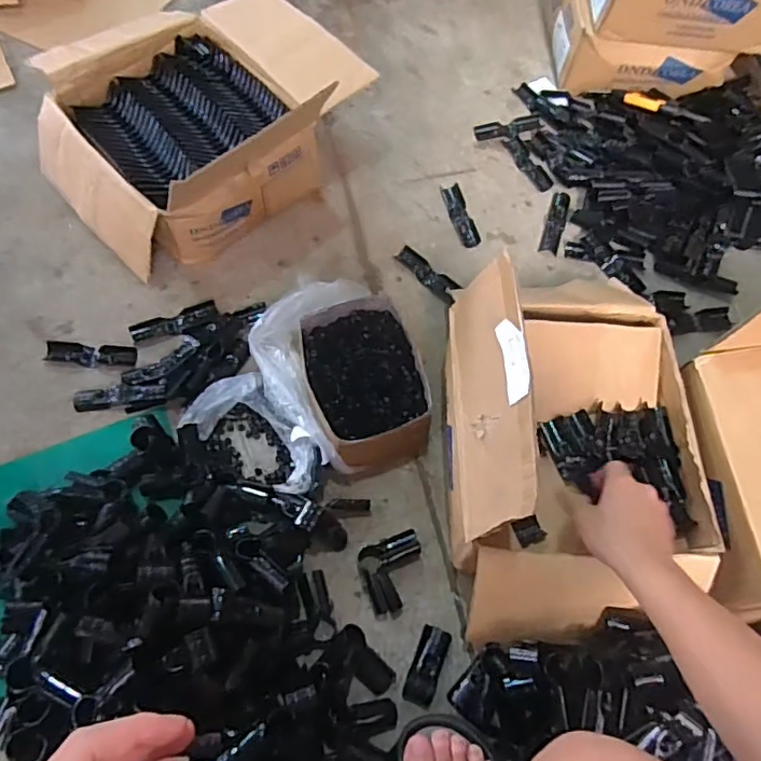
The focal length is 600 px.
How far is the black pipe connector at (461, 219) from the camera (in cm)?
102.3
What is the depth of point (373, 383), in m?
0.78
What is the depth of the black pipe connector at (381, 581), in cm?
75.6
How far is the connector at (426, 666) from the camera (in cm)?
71.4
